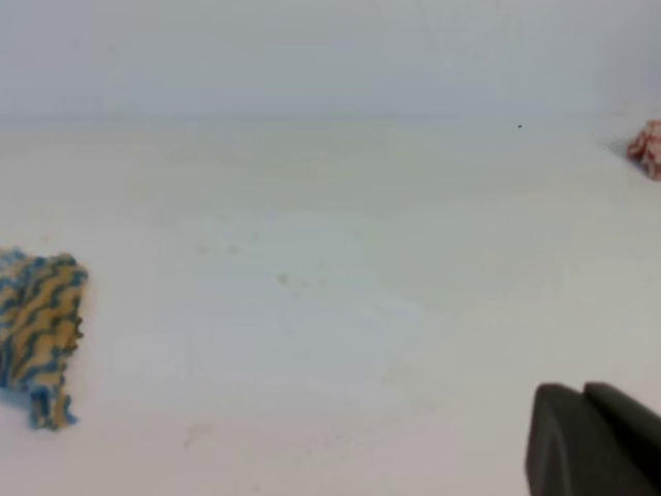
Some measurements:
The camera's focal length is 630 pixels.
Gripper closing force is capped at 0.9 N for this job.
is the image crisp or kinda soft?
soft, slightly blurry

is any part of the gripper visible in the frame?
yes, bottom right

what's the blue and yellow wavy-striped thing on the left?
It looks like a crumpled piece of cloth.

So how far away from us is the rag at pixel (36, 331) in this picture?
around 0.332 meters

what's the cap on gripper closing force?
The closing force is capped at 0.9 N.

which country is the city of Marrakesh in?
Morocco

